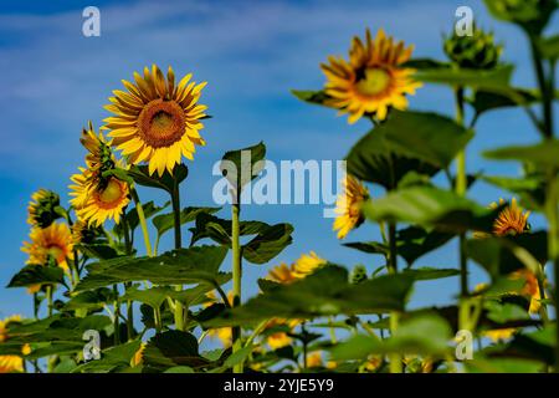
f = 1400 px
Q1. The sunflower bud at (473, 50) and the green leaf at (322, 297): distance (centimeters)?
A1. They're about 34.9 cm apart.

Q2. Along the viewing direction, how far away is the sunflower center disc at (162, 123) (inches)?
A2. It's 96.5 in away.

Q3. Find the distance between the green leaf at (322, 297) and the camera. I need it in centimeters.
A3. Roughly 159.7 cm.

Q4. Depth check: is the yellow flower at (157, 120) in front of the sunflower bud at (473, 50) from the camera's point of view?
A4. No.

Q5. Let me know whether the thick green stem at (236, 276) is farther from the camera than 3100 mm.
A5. No.

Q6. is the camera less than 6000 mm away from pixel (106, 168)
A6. Yes.

